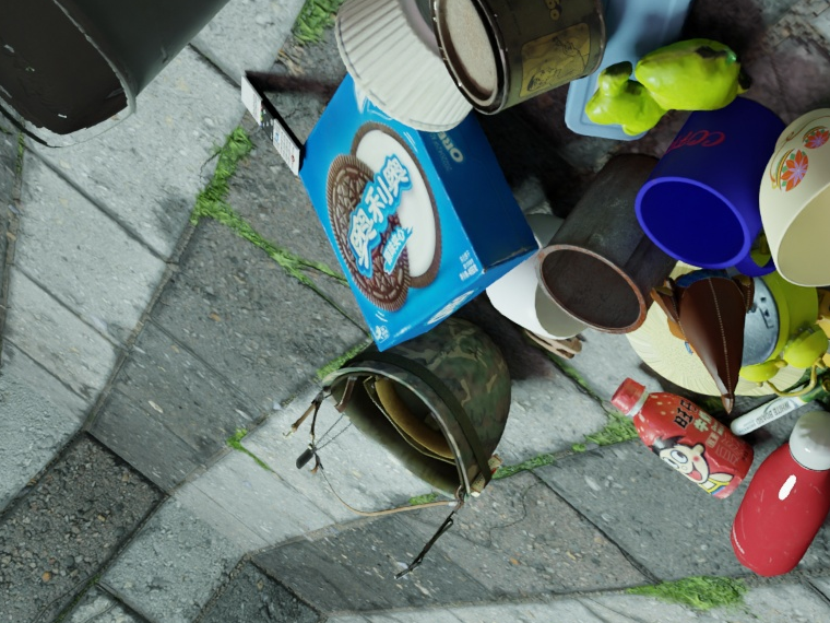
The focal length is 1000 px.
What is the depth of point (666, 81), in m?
0.612
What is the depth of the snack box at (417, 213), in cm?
82.0
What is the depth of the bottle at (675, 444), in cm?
93.9
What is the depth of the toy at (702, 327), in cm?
69.2
